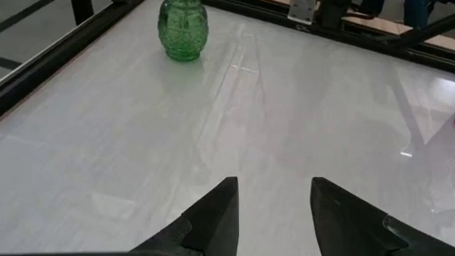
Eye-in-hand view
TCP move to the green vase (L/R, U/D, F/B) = Left 0.100 meters; up 0.076 meters; forward 0.352 meters
